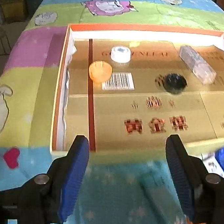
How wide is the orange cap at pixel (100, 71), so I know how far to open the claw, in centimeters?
3.4 centimeters.

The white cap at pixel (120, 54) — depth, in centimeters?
29.7 centimeters.

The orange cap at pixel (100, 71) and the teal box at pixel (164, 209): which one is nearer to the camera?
The teal box.

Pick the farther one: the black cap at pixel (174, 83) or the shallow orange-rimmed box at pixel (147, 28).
The shallow orange-rimmed box.

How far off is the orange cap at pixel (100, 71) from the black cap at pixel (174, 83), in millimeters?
100 millimeters.

